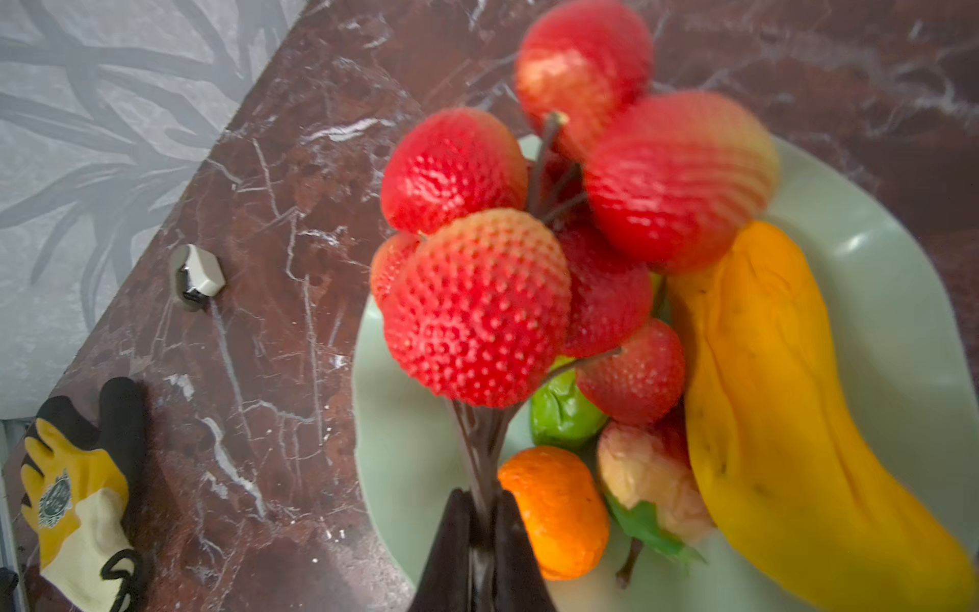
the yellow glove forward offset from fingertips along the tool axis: 14.9 centimeters
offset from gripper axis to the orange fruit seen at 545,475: right 2.9 centimeters, then down 3.2 centimeters
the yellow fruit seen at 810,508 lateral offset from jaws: right 8.8 centimeters
